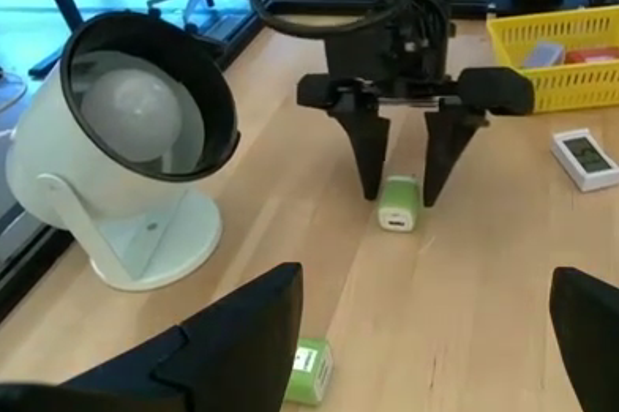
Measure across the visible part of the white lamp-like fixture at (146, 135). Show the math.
Real size ≈ 15.4 cm
Opposite edges: (80, 243), (202, 46)
Apparent size = √((202 − 80)² + (243 − 46)²) = 232 px
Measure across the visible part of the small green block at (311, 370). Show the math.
Real size ≈ 3.8 cm
Opposite edges: (303, 403), (319, 339)
Apparent size = √((319 − 303)² + (403 − 339)²) = 66 px
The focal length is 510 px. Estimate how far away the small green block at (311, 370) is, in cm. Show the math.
Distance = focal length × real size / apparent size = 510 × 3.8 / 66 = 29.4 cm
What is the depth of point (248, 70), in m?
0.621
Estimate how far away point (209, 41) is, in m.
0.615
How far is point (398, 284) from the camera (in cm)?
36.6
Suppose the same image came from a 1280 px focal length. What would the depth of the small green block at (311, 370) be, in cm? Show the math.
Distance = focal length × real size / apparent size = 1280 × 3.8 / 66 = 73.7 cm
